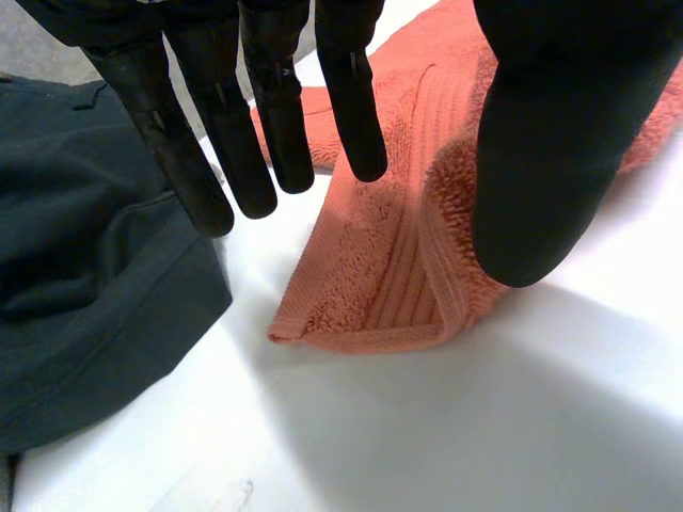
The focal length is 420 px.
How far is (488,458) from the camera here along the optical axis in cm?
14.2

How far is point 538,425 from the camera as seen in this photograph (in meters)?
0.143

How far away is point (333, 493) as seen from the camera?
5.95 inches

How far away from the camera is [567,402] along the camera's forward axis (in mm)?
145

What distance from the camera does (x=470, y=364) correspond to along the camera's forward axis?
165 millimetres

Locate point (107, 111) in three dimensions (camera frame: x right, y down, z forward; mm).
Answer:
(-166, -105, 293)

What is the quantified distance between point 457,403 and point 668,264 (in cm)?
10.1

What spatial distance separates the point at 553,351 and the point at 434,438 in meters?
0.056

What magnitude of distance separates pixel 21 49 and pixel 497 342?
0.622m

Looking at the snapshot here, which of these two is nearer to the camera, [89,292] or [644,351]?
[644,351]

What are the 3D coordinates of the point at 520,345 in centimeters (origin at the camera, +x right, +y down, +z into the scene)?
(7.0, 3.3, 16.3)

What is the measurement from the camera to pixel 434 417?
0.156 metres

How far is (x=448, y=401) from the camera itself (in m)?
0.158

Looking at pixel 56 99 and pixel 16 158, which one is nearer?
pixel 16 158

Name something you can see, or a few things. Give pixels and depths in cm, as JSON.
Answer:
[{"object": "dark garment", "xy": [85, 267], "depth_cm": 22.6}]

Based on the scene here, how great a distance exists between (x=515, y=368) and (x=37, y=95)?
0.349 meters

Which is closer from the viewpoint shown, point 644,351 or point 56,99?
point 644,351

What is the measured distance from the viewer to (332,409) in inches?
6.79
